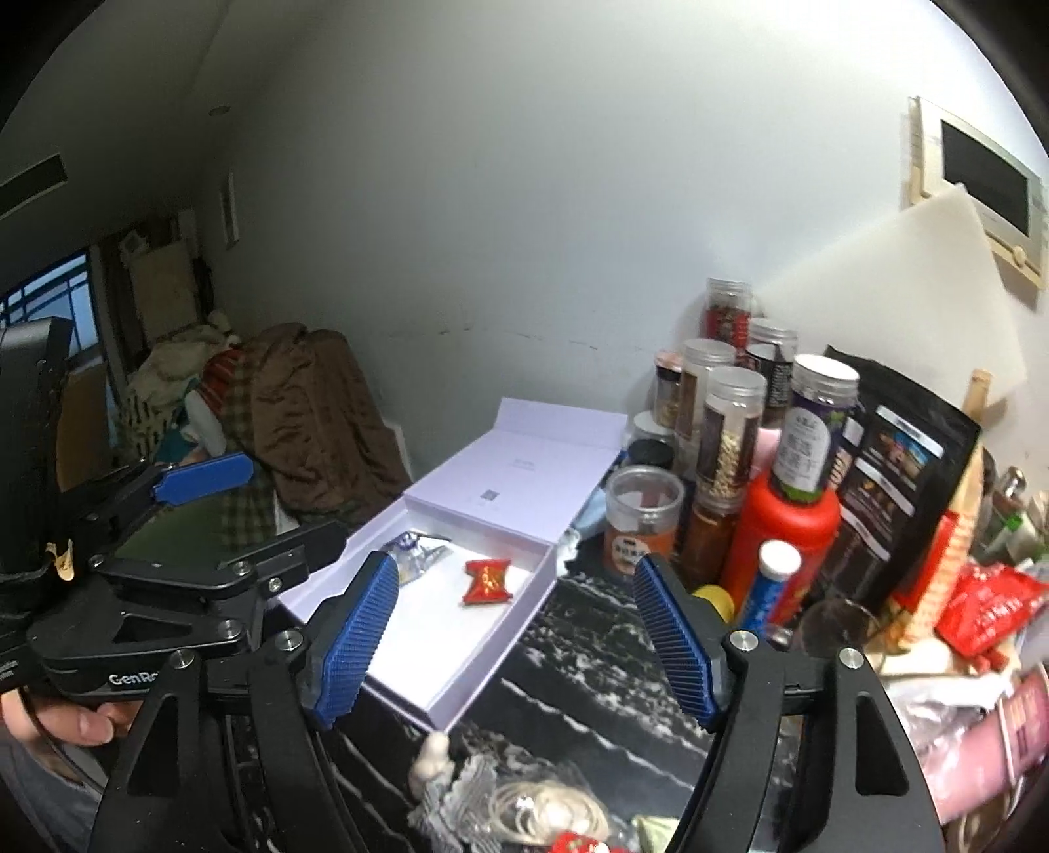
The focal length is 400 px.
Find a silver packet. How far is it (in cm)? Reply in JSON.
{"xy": [419, 551], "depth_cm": 46.3}
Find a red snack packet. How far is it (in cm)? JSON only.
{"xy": [487, 580], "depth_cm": 41.2}
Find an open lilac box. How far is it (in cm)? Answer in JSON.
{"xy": [458, 695], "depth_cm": 29.5}
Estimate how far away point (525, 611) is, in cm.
38.4
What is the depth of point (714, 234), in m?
0.413
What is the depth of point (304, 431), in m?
0.844
